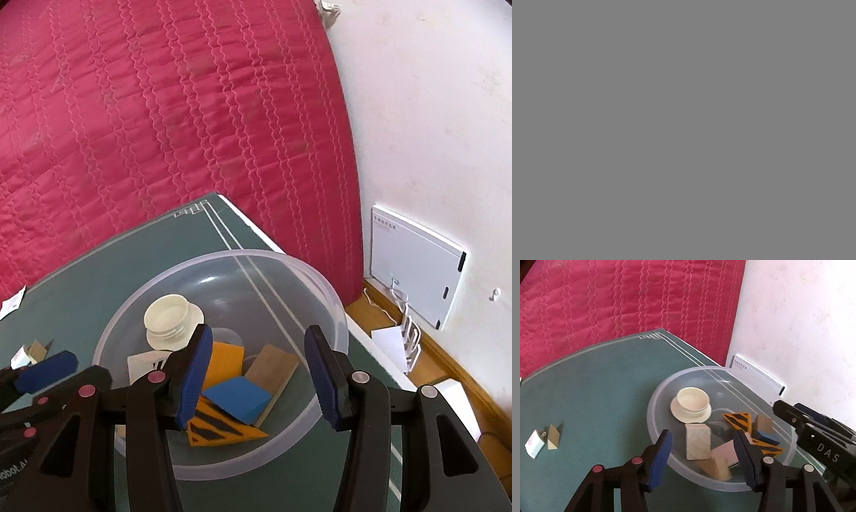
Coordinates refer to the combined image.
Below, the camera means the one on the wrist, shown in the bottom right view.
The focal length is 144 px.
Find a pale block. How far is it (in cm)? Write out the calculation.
Position in the image: (698, 444)
Edges: (685, 442), (711, 441)
Apparent span = sqrt((711 - 685)**2 + (442 - 441)**2) = 26 px
Actual span ~ 3.0 cm
Distance from the camera = focal length * actual span / apparent span = 144 * 3.0 / 26 = 16.6 cm
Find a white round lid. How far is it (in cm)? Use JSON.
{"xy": [691, 404], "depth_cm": 21.1}
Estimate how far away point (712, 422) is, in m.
0.217
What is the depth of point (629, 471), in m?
0.062
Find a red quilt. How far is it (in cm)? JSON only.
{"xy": [633, 289], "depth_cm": 37.1}
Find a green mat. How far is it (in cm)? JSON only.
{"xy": [586, 394], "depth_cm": 21.5}
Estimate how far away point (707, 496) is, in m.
0.137
